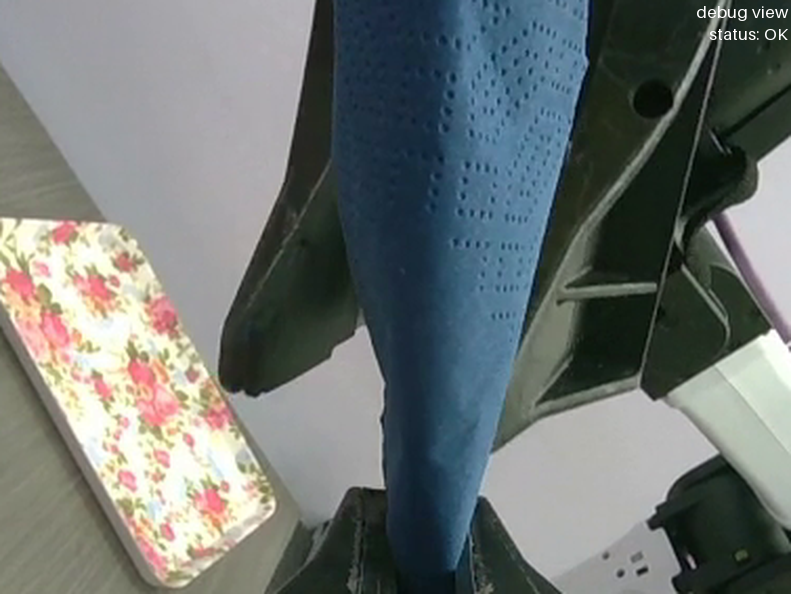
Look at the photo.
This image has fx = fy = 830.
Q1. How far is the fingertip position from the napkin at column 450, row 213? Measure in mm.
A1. 71 mm

